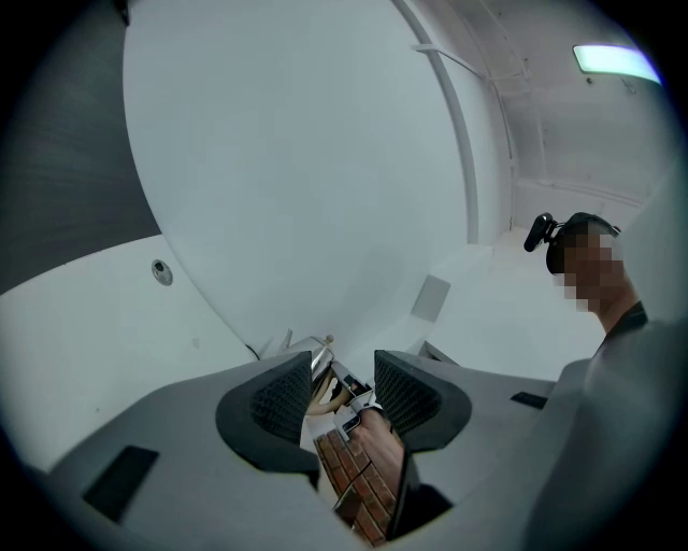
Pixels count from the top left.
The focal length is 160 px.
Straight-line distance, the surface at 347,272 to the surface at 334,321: 20.3cm.
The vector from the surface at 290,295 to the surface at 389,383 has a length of 47.3cm.
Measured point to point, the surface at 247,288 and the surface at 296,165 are 39.3cm apart.
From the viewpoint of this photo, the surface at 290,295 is 51.8cm away.
